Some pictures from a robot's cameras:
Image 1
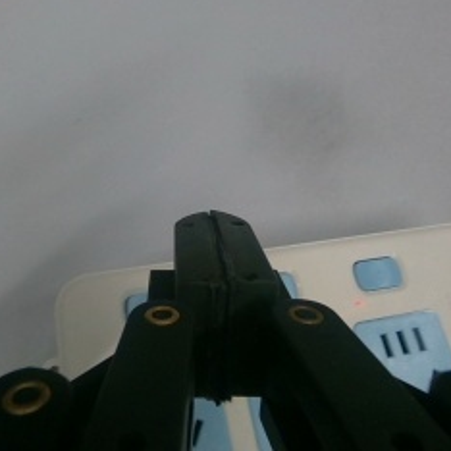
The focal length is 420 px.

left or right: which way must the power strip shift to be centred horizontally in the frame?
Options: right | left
left
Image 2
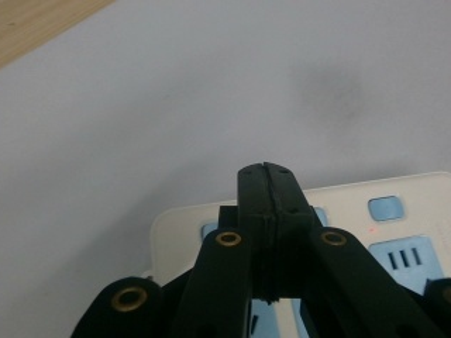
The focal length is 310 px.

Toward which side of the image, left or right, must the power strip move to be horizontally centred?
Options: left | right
left
